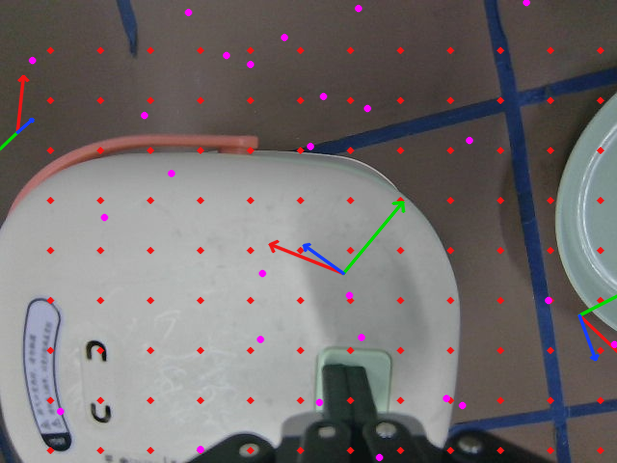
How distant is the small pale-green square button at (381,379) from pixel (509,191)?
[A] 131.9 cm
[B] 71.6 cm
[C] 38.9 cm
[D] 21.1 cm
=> D
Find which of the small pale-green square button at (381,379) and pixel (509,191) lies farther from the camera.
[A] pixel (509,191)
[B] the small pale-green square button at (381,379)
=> A
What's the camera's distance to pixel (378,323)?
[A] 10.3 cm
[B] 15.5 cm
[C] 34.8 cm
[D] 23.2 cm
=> B
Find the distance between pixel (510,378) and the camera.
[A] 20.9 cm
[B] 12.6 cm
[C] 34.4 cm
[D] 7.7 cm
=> C
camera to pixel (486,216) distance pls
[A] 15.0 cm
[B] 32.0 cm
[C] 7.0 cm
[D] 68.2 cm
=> B
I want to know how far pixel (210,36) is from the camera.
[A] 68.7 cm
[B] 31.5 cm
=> B
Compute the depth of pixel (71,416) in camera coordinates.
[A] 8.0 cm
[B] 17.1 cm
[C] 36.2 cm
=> B
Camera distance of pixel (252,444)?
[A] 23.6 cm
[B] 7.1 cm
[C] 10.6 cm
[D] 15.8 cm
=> C
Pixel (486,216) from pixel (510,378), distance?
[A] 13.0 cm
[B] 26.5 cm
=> A
